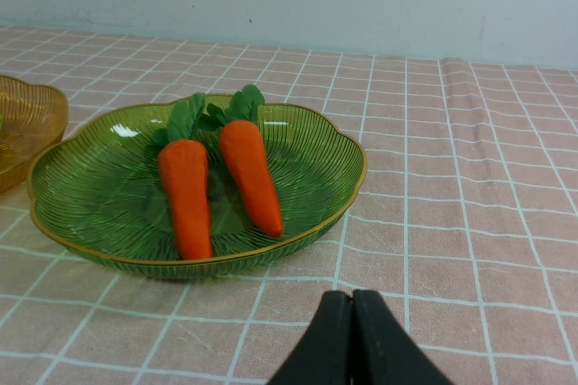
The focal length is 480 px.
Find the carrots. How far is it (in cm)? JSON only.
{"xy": [185, 195], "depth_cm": 35.9}
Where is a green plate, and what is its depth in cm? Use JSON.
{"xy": [89, 187], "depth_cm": 39.1}
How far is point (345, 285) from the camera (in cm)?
33.5
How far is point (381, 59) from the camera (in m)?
0.719
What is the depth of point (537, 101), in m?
0.612
